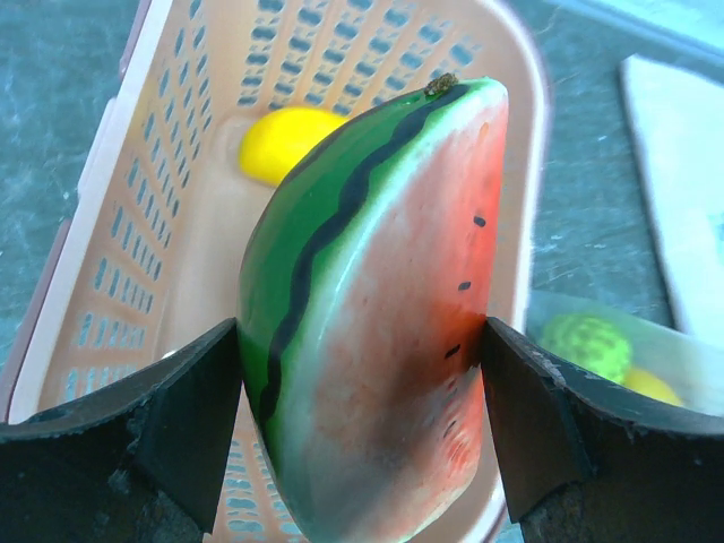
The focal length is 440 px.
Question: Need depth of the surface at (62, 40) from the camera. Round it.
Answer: 31 cm

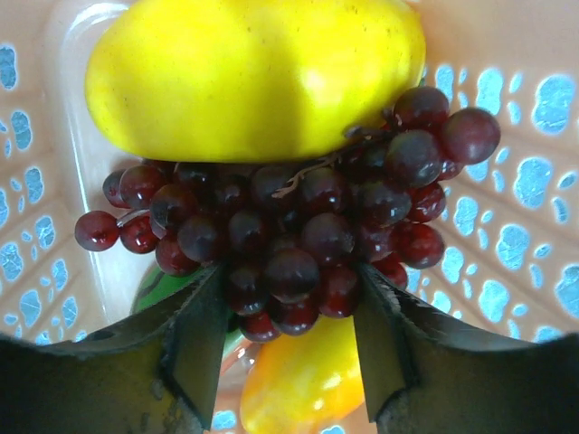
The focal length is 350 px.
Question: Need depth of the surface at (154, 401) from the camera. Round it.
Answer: 5 cm

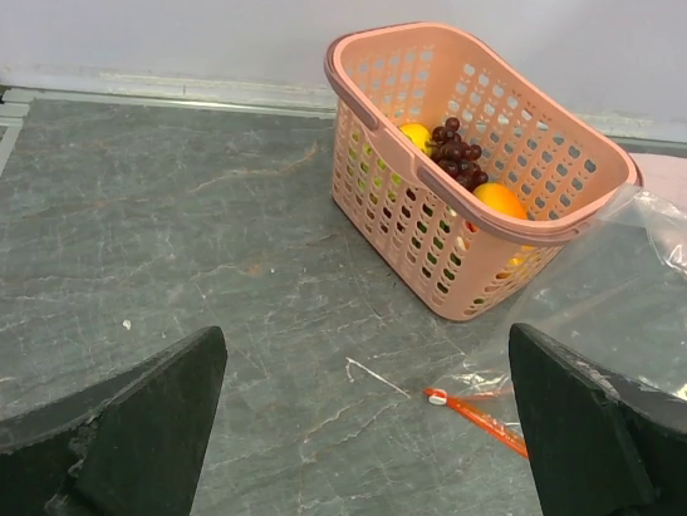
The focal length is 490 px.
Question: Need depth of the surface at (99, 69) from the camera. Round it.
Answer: 66 cm

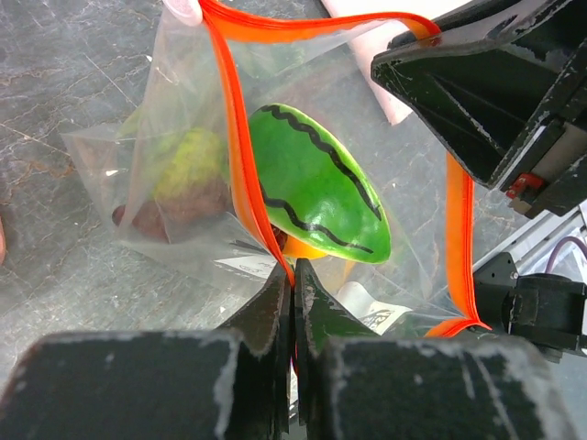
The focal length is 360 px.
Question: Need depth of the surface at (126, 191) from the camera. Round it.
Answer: 32 cm

